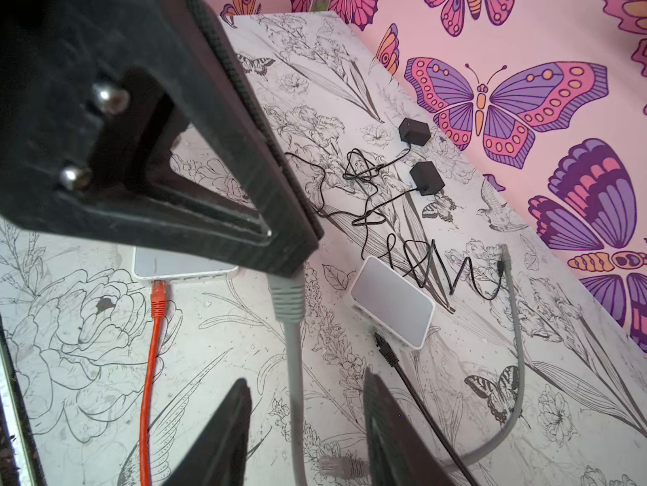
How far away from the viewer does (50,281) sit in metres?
0.25

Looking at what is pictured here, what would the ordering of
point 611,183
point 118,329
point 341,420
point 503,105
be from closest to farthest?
point 118,329
point 341,420
point 611,183
point 503,105

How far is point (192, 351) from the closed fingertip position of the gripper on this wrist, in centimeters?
21.6

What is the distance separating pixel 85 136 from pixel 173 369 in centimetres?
25.5

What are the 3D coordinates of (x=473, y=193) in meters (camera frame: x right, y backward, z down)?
(0.275, -0.524, -0.087)

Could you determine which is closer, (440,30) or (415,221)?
(415,221)

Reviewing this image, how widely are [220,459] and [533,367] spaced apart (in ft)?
1.53

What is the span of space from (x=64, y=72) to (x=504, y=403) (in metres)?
0.46

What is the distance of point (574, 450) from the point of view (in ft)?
1.18

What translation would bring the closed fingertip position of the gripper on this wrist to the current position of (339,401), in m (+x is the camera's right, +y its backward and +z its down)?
(0.023, -0.196, 0.107)

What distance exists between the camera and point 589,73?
1.374 ft

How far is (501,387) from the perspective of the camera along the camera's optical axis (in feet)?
1.20

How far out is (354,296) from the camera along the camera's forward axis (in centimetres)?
32.5

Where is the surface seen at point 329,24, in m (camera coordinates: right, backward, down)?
(0.013, -0.631, -0.478)

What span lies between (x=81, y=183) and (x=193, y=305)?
24.7 centimetres

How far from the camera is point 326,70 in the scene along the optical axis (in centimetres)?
54.8

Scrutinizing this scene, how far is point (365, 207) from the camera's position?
416mm

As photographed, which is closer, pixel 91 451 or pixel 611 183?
pixel 91 451

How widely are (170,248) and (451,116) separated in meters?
0.64

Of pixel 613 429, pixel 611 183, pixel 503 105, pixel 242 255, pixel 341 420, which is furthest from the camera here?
pixel 503 105

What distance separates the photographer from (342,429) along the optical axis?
281mm

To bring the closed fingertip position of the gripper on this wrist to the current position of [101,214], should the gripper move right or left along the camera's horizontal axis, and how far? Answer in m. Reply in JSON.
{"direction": "left", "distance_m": 0.049}

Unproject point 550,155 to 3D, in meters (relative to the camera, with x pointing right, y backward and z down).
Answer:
(0.381, -0.485, -0.139)

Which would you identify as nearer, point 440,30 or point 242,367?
point 242,367

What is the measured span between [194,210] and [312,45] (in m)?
0.61

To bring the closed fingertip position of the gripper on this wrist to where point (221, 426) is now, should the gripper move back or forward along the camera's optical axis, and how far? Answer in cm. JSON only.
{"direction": "back", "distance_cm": 2.5}

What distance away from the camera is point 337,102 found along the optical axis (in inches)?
20.22
